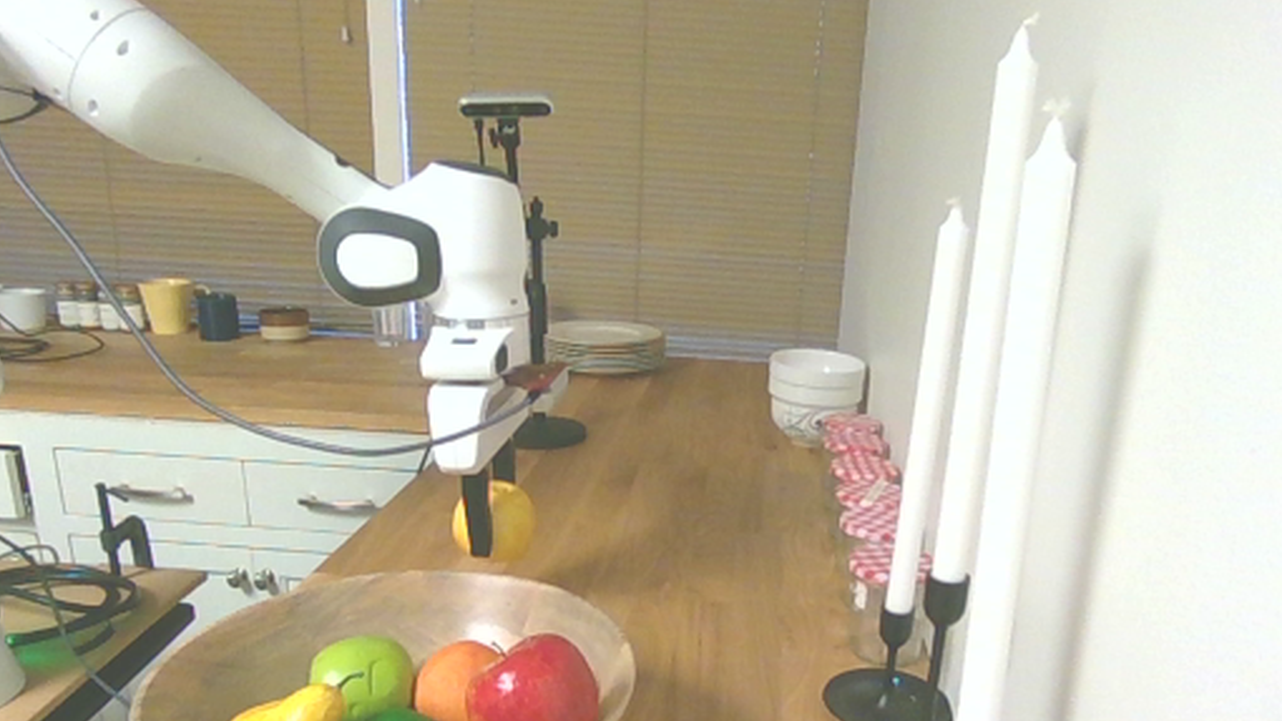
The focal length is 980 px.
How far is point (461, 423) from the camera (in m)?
0.82
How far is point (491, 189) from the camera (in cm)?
82.8
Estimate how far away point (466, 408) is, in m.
0.82
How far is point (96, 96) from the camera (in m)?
0.79
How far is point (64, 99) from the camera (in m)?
0.80
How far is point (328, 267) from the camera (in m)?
0.83
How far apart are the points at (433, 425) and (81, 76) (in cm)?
38.6
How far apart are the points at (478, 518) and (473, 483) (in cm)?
3.7
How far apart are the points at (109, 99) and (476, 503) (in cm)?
43.9
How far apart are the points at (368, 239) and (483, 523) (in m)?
0.27
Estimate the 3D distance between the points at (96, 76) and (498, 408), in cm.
40.9
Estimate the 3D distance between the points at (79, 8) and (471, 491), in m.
0.49
